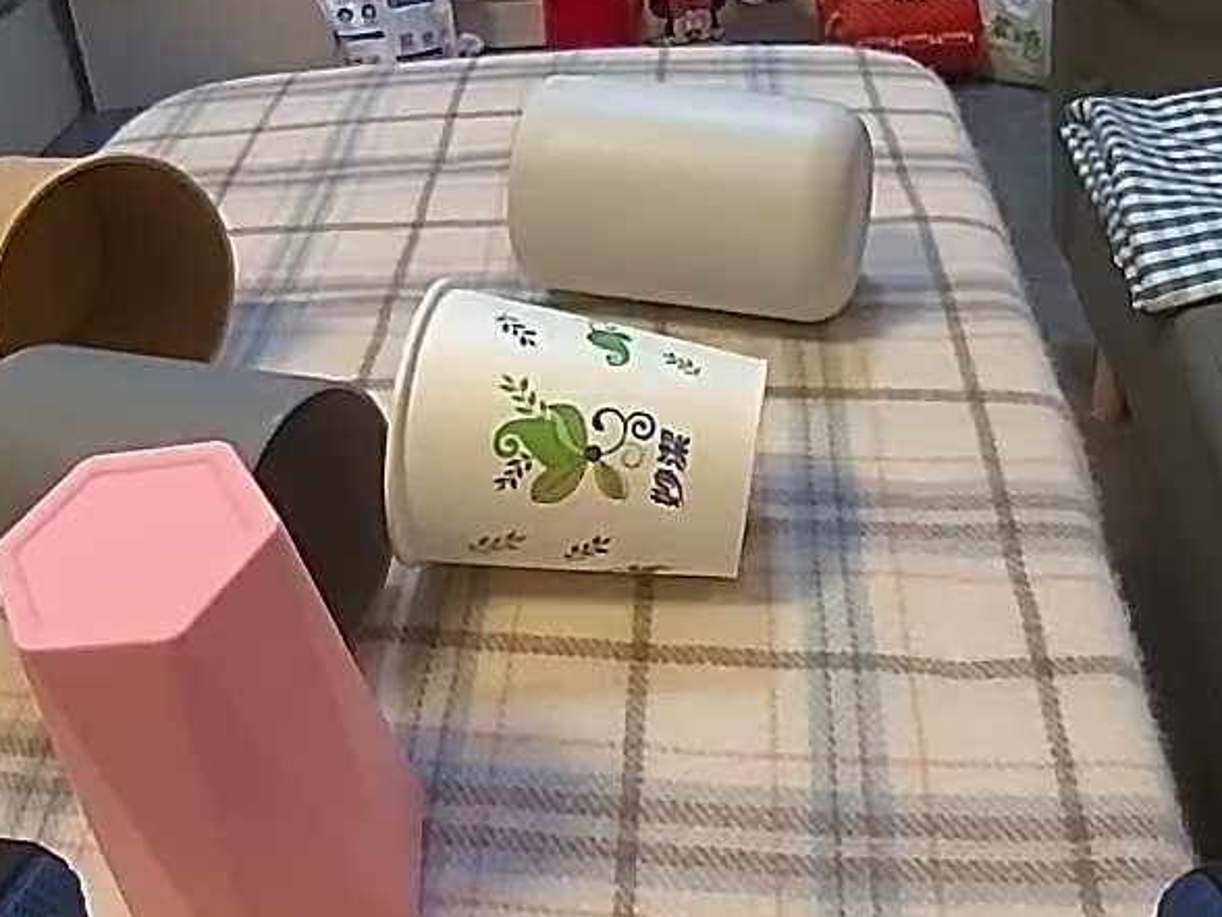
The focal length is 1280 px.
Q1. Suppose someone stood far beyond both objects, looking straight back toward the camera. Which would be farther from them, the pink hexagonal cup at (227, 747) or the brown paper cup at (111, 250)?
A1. the pink hexagonal cup

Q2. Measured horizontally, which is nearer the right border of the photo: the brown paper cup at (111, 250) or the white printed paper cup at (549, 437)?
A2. the white printed paper cup

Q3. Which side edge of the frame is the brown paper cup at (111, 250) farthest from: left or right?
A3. right

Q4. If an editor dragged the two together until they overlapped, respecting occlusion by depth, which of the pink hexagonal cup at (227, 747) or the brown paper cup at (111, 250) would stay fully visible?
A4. the pink hexagonal cup

